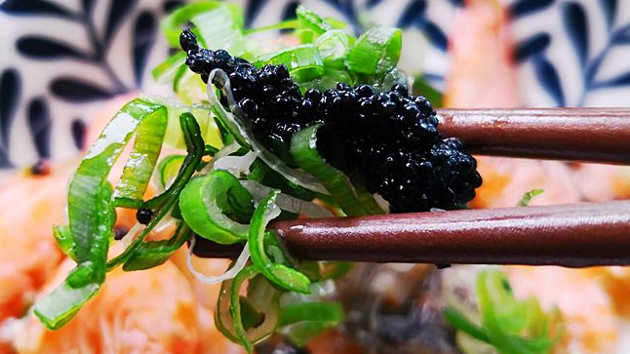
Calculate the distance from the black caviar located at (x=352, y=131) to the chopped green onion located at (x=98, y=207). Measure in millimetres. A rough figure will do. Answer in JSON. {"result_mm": 33}
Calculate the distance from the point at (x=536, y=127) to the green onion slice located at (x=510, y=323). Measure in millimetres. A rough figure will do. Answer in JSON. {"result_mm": 33}
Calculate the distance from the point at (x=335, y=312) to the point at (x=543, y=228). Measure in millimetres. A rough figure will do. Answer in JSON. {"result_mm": 42}
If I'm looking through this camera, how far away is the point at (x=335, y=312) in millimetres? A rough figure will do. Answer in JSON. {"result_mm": 163}
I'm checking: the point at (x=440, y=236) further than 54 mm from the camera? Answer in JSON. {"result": true}
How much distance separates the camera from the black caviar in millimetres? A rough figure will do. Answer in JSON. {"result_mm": 139}
